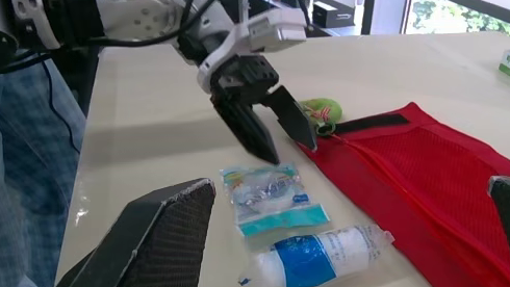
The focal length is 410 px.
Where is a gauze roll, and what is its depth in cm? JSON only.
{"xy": [303, 262], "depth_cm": 27.2}
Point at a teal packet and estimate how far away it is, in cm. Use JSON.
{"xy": [269, 196], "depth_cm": 36.5}
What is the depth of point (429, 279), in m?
0.292
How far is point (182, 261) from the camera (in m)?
0.080
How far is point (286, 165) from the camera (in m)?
0.401
